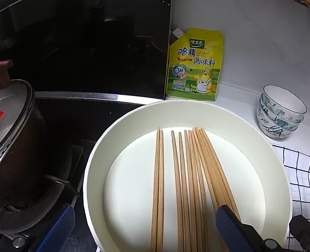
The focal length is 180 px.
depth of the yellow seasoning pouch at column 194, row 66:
0.40 meters
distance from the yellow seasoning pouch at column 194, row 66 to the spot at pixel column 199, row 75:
0.03 meters
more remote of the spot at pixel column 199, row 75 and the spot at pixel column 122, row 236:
the spot at pixel column 199, row 75
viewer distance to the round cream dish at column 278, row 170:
0.23 meters
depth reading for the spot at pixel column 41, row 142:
0.22 meters
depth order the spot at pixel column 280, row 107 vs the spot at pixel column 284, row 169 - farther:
the spot at pixel column 280, row 107
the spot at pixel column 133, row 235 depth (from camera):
0.20 meters
